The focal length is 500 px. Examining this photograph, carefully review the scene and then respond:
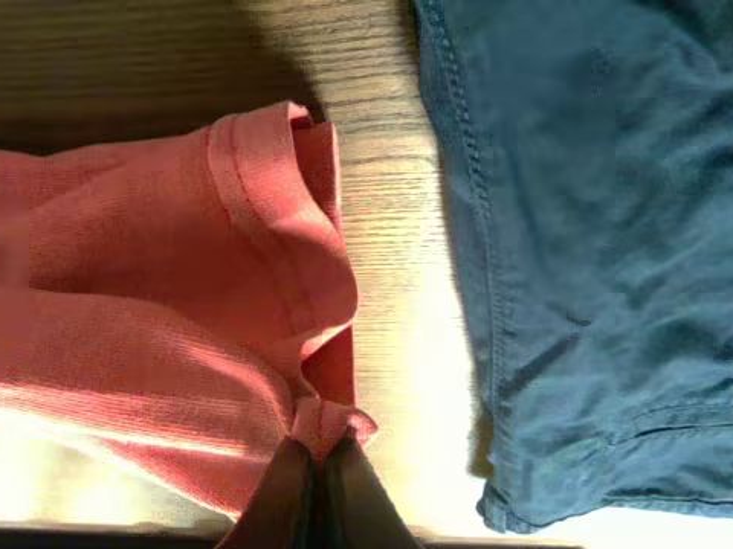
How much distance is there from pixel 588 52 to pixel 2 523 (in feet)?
1.605

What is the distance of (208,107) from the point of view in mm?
135

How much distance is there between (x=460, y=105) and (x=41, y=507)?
1.307 ft

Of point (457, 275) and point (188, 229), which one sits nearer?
point (188, 229)

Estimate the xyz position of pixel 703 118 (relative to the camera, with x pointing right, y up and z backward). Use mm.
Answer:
(77, 36, -122)

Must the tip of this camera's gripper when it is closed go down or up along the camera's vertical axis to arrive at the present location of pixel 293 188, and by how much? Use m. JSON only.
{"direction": "up", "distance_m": 0.056}

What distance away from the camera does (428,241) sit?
168mm

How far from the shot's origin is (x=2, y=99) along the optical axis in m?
0.132

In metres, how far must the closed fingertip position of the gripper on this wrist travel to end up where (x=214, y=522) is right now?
0.301

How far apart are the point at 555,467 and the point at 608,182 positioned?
0.128 meters

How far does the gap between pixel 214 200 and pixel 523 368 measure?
0.113 m

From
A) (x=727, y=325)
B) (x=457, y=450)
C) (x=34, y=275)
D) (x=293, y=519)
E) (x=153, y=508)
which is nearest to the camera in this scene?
(x=293, y=519)

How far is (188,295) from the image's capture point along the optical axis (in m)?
0.151

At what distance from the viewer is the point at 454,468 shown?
0.278 metres

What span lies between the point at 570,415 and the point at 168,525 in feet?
1.001

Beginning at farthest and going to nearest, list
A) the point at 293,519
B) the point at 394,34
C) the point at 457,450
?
the point at 457,450 → the point at 394,34 → the point at 293,519

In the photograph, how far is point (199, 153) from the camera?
0.124 meters

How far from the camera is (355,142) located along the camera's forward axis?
143 mm

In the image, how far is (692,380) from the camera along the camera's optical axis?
0.622ft

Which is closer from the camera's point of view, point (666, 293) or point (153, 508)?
point (666, 293)

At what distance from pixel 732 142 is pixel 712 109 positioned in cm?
1.2

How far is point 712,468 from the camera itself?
0.774 ft

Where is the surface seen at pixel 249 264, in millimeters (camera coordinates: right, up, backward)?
(-35, 3, -144)

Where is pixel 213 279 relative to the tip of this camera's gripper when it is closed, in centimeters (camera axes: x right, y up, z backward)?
(-3.7, 3.3, -5.4)

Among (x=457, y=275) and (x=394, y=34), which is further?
(x=457, y=275)

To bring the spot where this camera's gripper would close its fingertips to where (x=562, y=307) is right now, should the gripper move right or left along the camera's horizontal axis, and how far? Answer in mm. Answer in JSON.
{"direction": "right", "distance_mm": 66}

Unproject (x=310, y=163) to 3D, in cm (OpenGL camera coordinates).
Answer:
(-1.5, 3.0, -13.5)
